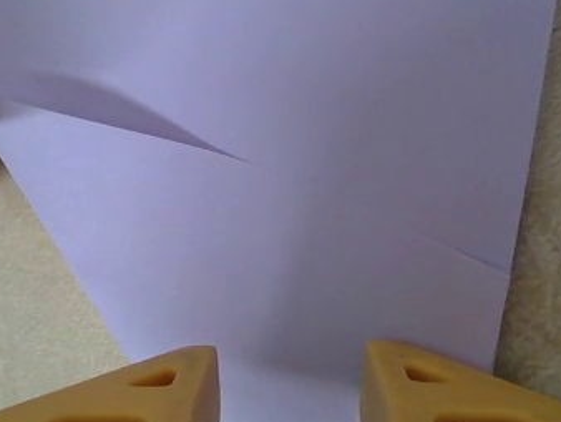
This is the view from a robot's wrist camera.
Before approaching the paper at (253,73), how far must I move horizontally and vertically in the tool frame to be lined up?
It's 6 mm to the left and 38 mm up.

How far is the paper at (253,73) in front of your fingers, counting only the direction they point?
19 mm more.

